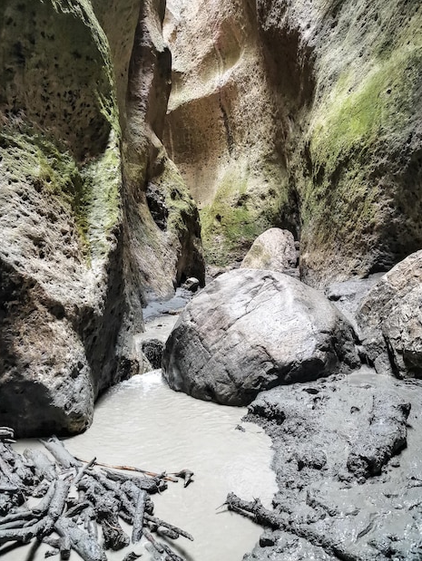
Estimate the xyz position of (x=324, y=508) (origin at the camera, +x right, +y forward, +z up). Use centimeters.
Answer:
(72, 283, -145)

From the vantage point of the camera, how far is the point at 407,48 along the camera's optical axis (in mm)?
7164

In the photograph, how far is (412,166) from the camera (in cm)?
642

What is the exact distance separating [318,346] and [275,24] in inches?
463

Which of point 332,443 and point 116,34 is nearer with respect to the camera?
point 332,443

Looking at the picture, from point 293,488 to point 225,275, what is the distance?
132 inches

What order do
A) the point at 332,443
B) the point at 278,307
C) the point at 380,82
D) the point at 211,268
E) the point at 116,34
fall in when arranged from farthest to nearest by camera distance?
1. the point at 211,268
2. the point at 116,34
3. the point at 380,82
4. the point at 278,307
5. the point at 332,443

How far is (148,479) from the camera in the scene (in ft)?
10.5

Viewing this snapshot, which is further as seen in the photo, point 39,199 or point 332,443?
point 39,199

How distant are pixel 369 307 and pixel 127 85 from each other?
10599mm

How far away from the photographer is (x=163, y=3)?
1595 centimetres

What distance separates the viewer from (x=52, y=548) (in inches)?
99.8

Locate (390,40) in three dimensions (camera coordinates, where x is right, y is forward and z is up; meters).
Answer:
(3.17, 7.85, 4.24)

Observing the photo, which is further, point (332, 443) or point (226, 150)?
point (226, 150)

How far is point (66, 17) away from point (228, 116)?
13.3 m

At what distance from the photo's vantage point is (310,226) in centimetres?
1017

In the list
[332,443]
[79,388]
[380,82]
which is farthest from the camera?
[380,82]

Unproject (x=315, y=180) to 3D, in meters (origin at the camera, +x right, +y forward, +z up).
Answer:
(2.35, 10.04, 2.25)

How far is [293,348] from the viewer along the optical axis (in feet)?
15.8

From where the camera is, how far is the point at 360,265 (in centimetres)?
770

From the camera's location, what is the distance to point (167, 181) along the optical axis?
14.1 metres

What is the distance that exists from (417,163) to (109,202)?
433cm

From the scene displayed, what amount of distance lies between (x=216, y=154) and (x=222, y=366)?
15.1 meters
